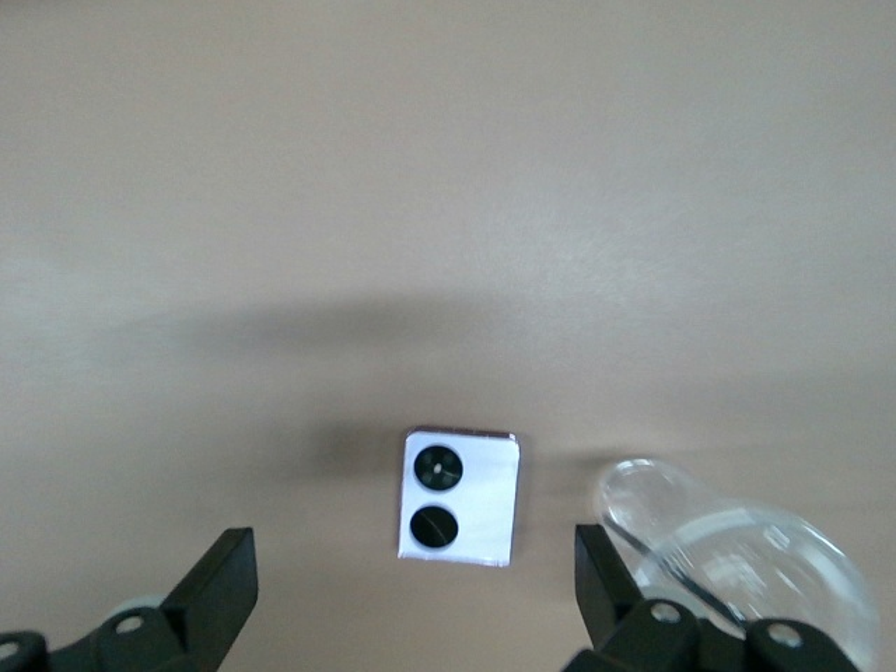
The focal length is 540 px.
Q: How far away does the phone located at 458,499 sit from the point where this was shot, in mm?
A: The phone located at 458,499 appears at a camera distance of 356 mm.
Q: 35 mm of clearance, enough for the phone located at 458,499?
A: no
